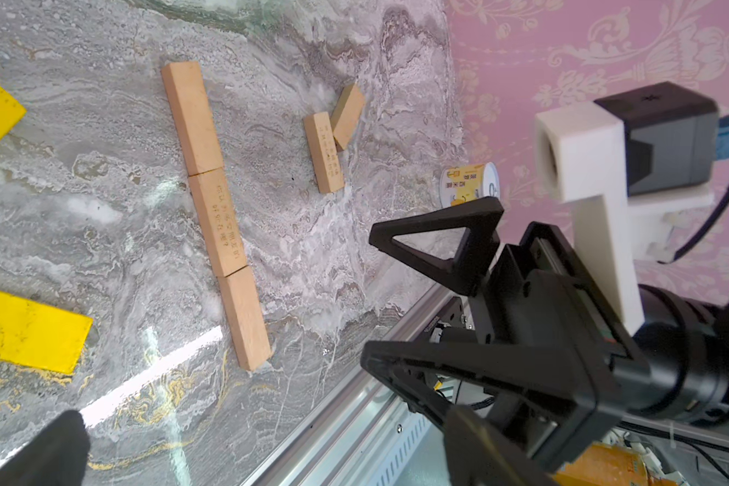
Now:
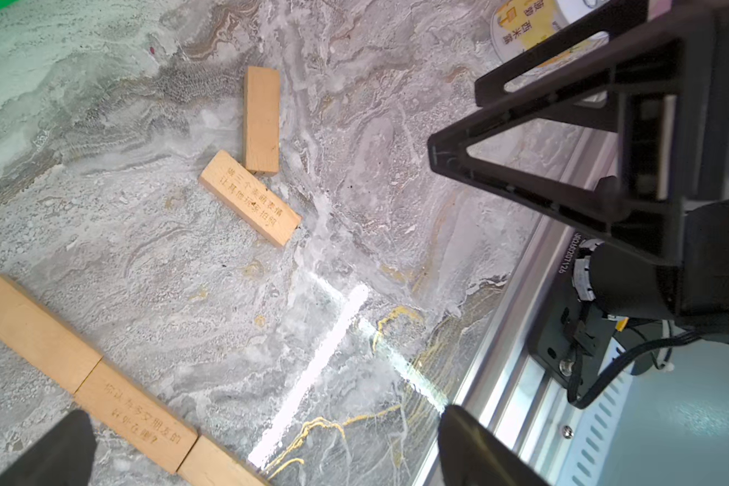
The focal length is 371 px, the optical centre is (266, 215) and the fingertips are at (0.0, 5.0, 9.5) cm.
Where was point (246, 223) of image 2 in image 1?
[312, 165]
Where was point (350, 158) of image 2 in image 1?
[368, 179]
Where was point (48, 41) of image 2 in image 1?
out of view
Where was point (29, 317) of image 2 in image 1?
[200, 103]
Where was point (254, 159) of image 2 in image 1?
[337, 134]
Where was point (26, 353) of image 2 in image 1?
[187, 123]
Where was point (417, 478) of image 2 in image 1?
[325, 399]
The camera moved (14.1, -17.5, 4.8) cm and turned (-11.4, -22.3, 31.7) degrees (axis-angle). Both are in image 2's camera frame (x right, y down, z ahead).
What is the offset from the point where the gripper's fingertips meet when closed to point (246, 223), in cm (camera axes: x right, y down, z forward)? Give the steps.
Same point in image 1: (312, 165)
Lens distortion: small
With the camera's turn undone = (312, 165) rotated by (11.4, 22.3, -31.7) degrees = (410, 15)
Shift in y = 15 − 223 = -208 px
Pixels from centre = 15 − 215 = -200 px
Depth = (focal length × move down − pixels from centre × move ahead) / shift = (371 × (-17.5) − (-200) × 4.8) / (-208) = (-6492.5 − (-960)) / (-208) = -5532.5 / (-208) = 26.6 cm
Right of the camera = (x − centre x) × depth / focal length = (246 − 266) × 26.6 / 371 = -1.4 cm
Down from the camera = (y − centre y) × depth / focal length = (223 − 215) × 26.6 / 371 = 0.6 cm
Offset = (right, down, depth) − fingertips = (-1.4, 0.6, 26.6) − (0.0, 5.0, 9.5) = (-1.4, -4.4, 17.1) cm
Between the fingers? no
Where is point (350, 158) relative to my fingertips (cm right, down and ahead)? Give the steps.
Same point in image 1: (368, 179)
Lens distortion: small
With the camera's turn undone = (368, 179) rotated by (11.4, 22.3, -31.7) degrees = (486, -19)
Shift in y = -19 − 158 = -177 px
Pixels from centre = -19 − 215 = -234 px
Depth = (focal length × move down − pixels from centre × move ahead) / shift = (371 × (-17.5) − (-234) × 4.8) / (-177) = (-6492.5 − (-1123.2)) / (-177) = -5369.3 / (-177) = 30.3 cm
Right of the camera ≈ 6.8 cm
Down from the camera ≈ -4.3 cm
Offset = (right, down, depth) − fingertips = (6.8, -4.3, 30.3) − (0.0, 5.0, 9.5) = (6.8, -9.3, 20.8) cm
Between the fingers? no
